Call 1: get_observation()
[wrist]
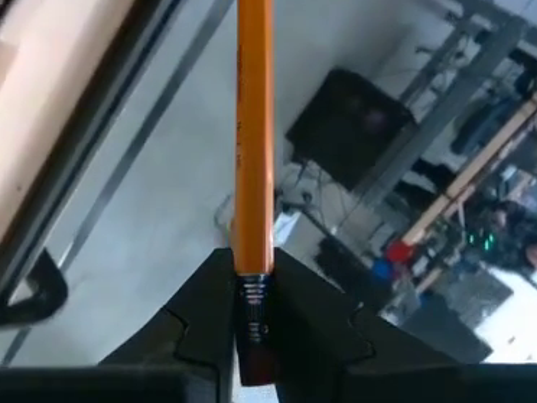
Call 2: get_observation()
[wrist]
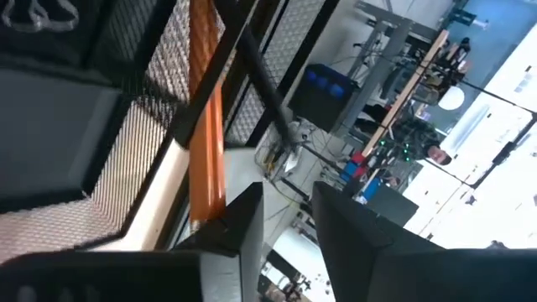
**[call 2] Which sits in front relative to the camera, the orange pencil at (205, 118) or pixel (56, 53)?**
The orange pencil at (205, 118) is closest.

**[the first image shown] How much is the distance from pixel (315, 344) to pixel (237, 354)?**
Just about 0.02 metres.

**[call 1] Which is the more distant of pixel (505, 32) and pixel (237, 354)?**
Pixel (505, 32) is further.

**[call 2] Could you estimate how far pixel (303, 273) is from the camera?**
I'd estimate 5.59 metres.

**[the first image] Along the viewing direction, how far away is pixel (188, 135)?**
About 2.02 metres.

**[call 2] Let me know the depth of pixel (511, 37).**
Roughly 3.85 metres from the viewpoint.

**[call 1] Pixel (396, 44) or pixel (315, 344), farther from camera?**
Pixel (396, 44) is the farther one.

